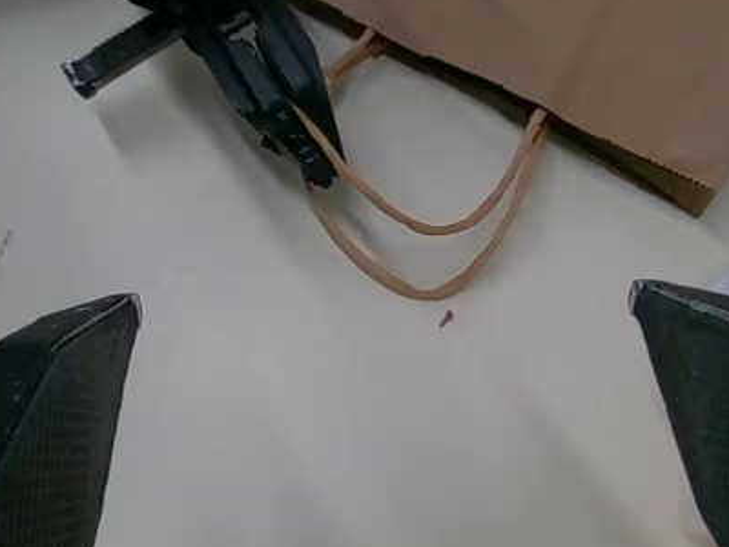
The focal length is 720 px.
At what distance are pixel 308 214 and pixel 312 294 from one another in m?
0.03

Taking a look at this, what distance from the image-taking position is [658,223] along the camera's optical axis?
10.27 inches

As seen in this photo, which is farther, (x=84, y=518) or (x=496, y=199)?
(x=496, y=199)

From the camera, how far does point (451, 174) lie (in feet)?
0.88

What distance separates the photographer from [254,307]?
241 mm

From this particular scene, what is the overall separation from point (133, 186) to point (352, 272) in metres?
0.09

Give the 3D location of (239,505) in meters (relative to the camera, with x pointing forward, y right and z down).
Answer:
(0.206, -0.036, 0.066)

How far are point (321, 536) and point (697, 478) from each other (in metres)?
0.13

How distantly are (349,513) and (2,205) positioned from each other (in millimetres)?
166

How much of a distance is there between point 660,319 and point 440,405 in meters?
0.13

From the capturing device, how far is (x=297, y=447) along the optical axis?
21.7 cm

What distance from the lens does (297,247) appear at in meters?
0.25

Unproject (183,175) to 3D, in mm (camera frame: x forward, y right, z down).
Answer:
(265, -68, -37)

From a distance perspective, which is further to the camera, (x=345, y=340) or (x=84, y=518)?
(x=345, y=340)

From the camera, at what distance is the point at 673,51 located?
10.23 inches

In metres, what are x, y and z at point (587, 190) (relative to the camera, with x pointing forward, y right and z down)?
(0.267, 0.082, -0.031)

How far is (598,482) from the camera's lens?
21.8 cm

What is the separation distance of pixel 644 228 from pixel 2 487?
241 millimetres

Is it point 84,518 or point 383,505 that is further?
point 383,505

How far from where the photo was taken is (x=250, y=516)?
0.671 feet

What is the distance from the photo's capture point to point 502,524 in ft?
0.69
